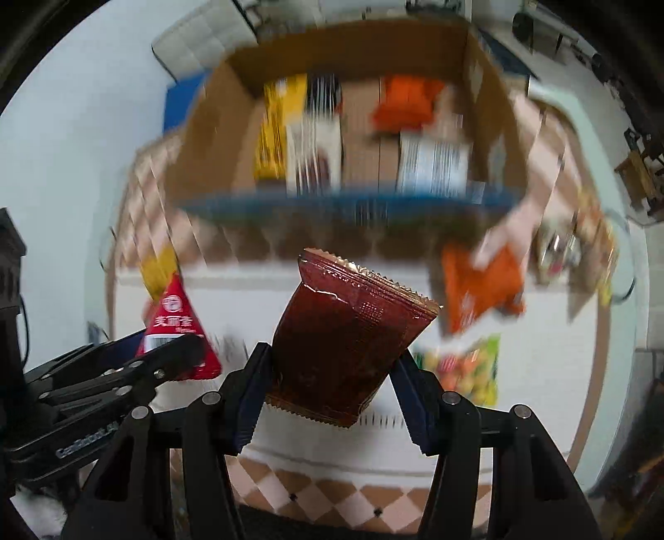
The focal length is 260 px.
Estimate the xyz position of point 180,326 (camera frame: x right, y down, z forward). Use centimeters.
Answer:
(-11.2, 3.4, 16.6)

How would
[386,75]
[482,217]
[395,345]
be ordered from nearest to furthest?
[395,345]
[482,217]
[386,75]

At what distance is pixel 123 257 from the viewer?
404 millimetres

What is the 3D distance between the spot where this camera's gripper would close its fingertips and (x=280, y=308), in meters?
0.17

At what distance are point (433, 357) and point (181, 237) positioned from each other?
1.262ft

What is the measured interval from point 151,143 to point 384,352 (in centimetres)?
65.7

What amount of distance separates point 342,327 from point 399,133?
25.2cm

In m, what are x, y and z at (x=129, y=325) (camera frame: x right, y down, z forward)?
(-0.393, 0.087, 0.380)

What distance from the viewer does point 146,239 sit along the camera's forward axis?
38.2 cm

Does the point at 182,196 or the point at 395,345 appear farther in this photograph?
the point at 182,196

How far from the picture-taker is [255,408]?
0.266ft

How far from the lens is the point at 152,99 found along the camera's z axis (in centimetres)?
59.7

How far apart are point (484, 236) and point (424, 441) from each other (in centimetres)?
24.1

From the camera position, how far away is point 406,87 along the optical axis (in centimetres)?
22.7

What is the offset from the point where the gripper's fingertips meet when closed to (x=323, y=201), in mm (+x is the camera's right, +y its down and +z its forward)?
(-7, -103, 77)

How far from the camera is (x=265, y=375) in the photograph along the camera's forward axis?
0.10 m

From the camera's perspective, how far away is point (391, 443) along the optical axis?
0.24 m

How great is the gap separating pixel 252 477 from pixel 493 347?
0.36 metres

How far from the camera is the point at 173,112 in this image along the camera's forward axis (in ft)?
2.21

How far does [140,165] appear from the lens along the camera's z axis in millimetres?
427

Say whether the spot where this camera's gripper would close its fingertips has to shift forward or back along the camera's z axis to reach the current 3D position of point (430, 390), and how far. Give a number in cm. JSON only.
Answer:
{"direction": "back", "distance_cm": 5.3}

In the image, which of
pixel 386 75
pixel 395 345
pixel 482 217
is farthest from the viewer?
pixel 386 75

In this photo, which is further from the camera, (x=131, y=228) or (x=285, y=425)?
(x=131, y=228)

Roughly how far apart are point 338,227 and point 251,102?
269 millimetres

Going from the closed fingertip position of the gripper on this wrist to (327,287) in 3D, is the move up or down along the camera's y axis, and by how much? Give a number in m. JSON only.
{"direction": "up", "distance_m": 0.034}

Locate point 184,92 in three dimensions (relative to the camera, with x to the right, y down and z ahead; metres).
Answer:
(-0.554, -0.719, 0.651)

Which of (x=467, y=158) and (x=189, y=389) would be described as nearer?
(x=467, y=158)
